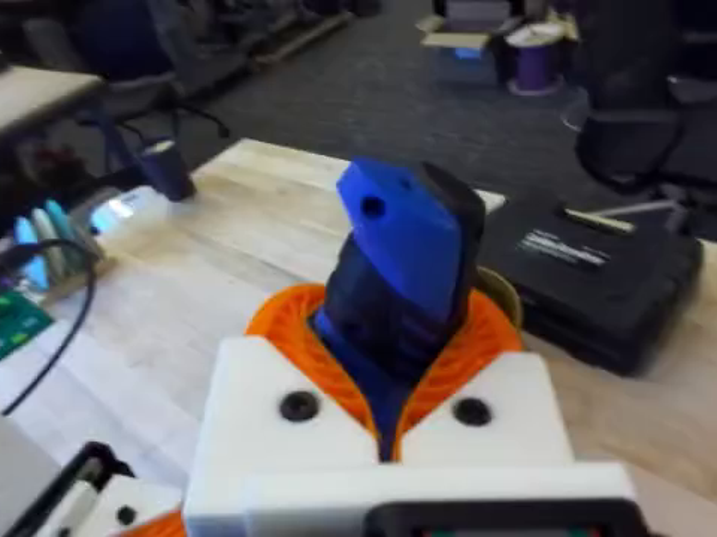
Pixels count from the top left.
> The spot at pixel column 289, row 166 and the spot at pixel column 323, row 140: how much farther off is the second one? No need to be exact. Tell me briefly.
About 2.2 metres.
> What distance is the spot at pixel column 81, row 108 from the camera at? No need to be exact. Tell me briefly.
Somewhere near 2.3 metres.
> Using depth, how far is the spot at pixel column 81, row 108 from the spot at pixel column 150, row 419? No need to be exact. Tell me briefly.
Somewhere around 2.1 metres.
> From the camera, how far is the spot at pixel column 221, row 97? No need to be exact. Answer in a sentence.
That's 4.1 metres.
